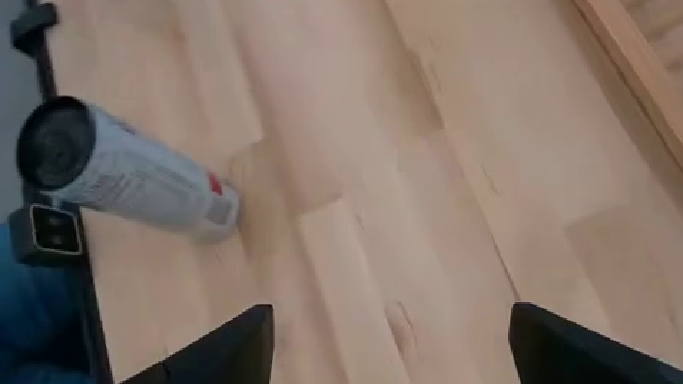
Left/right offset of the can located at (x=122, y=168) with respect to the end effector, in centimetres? 14.2 cm to the left
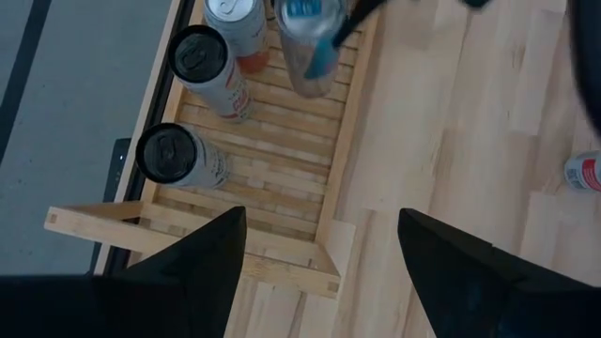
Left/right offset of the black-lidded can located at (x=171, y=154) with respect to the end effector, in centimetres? 12.5 cm to the left
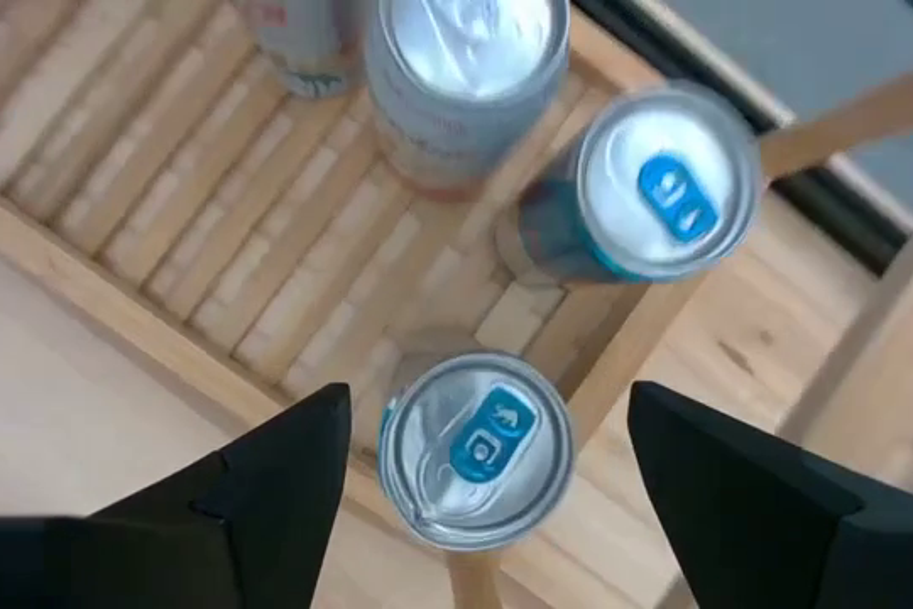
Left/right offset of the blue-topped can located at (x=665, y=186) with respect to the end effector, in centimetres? 4.9 cm to the right
